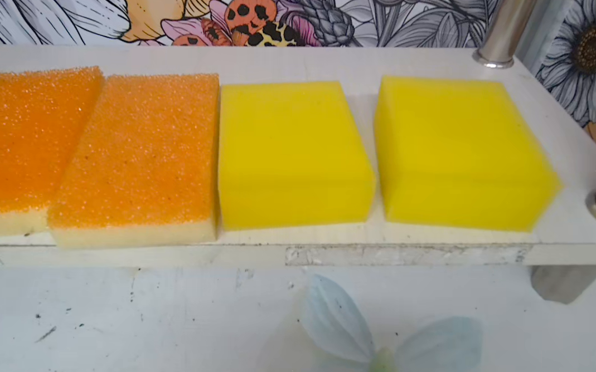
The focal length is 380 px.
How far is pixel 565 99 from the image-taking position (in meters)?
0.392

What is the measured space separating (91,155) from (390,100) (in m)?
0.160

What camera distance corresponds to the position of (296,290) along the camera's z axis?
9.26 inches

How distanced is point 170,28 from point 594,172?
0.385m

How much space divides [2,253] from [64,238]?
3.7 centimetres

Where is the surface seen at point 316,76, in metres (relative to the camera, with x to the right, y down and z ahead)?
(0.013, -0.076, 0.285)

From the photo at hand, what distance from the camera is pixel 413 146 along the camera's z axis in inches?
7.29

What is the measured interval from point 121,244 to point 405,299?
167 millimetres

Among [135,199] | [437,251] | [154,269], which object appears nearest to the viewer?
[135,199]

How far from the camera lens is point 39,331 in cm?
20.8

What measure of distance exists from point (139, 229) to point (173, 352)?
81 millimetres

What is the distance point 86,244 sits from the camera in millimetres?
166

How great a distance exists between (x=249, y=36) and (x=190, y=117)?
0.786ft

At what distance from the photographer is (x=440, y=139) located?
0.189 metres

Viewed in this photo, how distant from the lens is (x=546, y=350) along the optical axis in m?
0.217

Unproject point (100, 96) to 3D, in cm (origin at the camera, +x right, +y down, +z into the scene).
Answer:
(-11.8, -4.9, 22.1)

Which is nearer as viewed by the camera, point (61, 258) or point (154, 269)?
point (61, 258)

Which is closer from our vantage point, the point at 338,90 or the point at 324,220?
the point at 324,220

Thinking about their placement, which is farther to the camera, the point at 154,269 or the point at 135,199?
the point at 154,269

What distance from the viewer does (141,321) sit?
0.216 m

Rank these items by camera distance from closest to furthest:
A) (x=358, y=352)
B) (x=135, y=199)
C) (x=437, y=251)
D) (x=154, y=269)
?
(x=135, y=199)
(x=437, y=251)
(x=358, y=352)
(x=154, y=269)

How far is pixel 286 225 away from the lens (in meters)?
0.180

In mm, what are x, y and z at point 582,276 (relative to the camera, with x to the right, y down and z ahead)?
(168, 50, 228)
